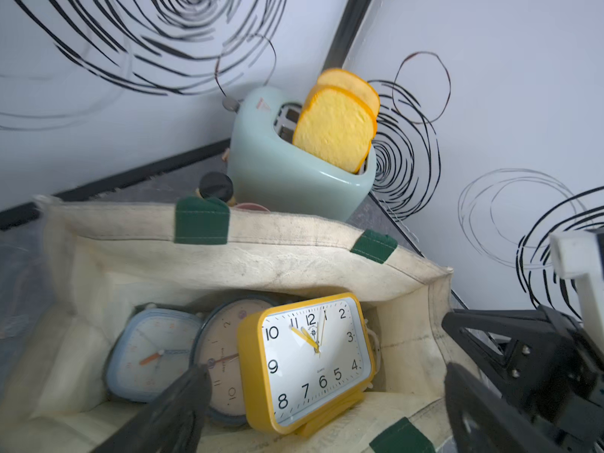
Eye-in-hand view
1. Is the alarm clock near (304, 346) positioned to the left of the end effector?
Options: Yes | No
Yes
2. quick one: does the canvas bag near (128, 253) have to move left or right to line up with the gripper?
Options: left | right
right
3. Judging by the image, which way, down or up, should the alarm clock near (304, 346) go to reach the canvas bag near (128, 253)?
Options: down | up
up
